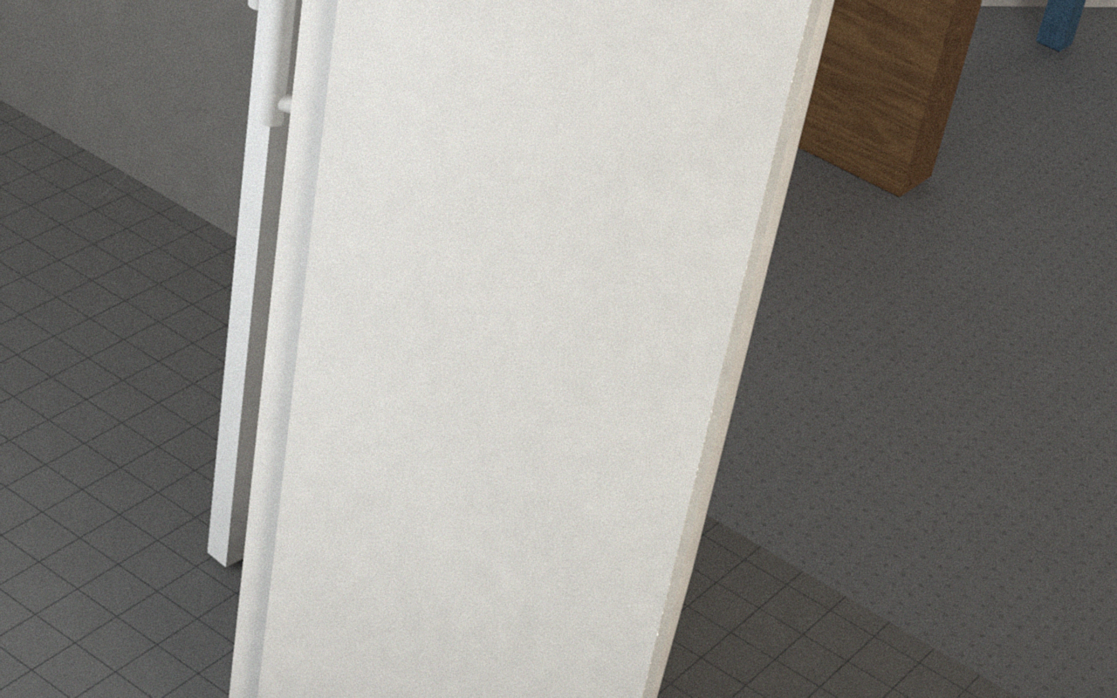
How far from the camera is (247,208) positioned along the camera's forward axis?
1.037m

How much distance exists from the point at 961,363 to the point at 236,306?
6.473 feet

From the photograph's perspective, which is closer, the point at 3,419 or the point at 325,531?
the point at 325,531

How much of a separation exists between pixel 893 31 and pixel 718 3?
95.24 inches

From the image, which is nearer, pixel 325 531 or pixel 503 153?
pixel 503 153

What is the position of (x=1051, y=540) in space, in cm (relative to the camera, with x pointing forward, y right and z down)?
(265.8, 56.2, 21.8)

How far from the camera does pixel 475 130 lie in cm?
82.9

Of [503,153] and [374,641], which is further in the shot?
[374,641]

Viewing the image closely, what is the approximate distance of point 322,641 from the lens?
0.976m

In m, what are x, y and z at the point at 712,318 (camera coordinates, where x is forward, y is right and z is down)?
(0.849, 0.056, -0.011)

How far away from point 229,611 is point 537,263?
350mm

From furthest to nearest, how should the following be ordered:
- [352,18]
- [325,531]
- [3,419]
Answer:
[3,419] > [325,531] > [352,18]

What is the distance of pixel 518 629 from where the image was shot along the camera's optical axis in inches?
37.36

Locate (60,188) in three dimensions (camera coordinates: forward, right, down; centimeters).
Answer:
(140.9, -30.0, -9.7)

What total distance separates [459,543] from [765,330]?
6.609 ft

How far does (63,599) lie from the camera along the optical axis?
1.115m

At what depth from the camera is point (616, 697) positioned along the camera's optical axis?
3.140ft

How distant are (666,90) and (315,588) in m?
0.281

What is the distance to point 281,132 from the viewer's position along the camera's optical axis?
1014 mm

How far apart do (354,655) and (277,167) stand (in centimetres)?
21.7

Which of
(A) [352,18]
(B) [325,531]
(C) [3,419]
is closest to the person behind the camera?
(A) [352,18]

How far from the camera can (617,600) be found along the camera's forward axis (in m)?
0.930

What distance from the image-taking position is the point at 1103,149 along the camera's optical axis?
346.5 cm
